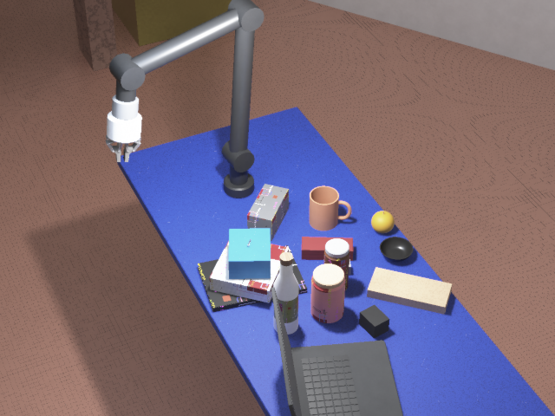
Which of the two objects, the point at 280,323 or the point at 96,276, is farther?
the point at 96,276

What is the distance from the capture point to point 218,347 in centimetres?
379.5

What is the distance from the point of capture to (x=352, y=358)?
267.1cm

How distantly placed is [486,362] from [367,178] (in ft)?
6.128

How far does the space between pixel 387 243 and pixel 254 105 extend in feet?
6.540

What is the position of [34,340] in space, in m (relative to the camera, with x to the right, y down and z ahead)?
(-0.820, 0.446, 3.819)

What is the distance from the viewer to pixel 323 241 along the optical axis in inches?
115.93

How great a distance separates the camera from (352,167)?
178.14 inches

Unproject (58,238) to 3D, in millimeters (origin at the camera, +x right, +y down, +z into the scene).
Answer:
(-813, 114, 4205)

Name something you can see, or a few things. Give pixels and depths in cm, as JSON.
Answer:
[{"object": "box", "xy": [409, 290], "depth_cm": 282.1}, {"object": "bowl", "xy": [396, 249], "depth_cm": 297.0}]

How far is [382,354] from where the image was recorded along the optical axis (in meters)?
2.681

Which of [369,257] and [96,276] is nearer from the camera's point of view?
[369,257]

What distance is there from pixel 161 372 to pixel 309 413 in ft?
4.107

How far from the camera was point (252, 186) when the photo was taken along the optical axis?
123.39 inches

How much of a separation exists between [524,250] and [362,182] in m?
0.694

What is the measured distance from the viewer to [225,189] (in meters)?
3.132

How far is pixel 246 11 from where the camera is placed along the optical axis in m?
2.767

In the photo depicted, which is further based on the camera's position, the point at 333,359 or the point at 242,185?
the point at 242,185
